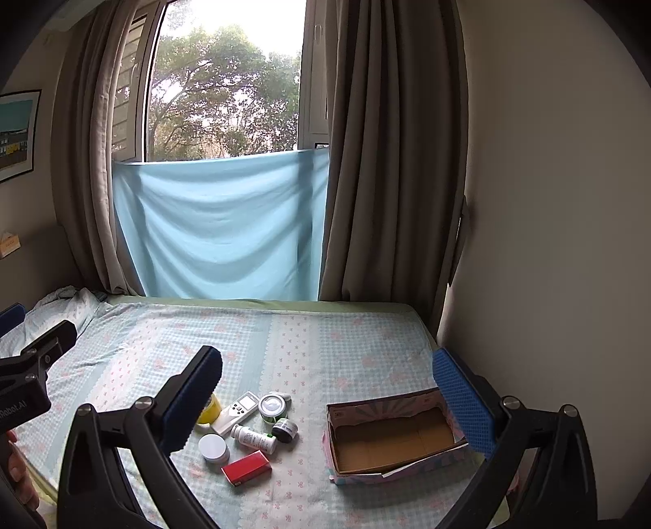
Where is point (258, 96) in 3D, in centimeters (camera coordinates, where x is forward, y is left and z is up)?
(89.2, 30.9, 81.3)

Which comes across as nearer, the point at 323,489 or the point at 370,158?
the point at 323,489

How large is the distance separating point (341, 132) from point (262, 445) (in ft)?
3.098

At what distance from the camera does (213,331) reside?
0.798m

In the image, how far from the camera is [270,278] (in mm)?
1189

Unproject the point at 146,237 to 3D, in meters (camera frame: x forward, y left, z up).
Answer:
(1.037, 0.923, 0.199)

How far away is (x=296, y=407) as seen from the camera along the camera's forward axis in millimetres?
574

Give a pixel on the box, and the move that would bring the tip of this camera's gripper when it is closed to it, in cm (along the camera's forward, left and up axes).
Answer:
[391, 436], offset (36.5, -15.0, -34.0)

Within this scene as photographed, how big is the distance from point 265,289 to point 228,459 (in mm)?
864

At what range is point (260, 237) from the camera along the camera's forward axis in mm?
1096

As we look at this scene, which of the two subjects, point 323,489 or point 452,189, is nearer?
point 323,489

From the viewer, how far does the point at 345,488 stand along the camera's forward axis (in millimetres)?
376

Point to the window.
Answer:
[227, 94]

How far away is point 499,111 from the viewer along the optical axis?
1.696 feet

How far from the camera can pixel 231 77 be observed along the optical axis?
835mm

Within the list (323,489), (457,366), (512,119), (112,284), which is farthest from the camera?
(112,284)

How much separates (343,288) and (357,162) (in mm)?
508

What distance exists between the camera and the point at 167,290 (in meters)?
1.144

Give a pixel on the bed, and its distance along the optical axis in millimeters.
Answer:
[346, 342], 803 millimeters

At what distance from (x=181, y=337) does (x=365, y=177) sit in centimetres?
84.4
